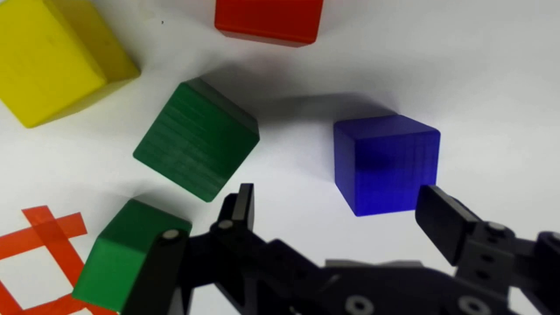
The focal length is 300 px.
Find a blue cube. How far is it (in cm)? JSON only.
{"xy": [393, 170], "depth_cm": 17.3}
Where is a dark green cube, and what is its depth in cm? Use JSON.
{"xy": [196, 140], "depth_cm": 15.8}
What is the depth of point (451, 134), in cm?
22.2
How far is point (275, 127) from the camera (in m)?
0.210
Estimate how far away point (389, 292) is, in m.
0.075
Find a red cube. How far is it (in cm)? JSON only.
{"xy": [268, 17], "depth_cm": 14.2}
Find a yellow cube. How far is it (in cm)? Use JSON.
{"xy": [44, 65], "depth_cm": 14.1}
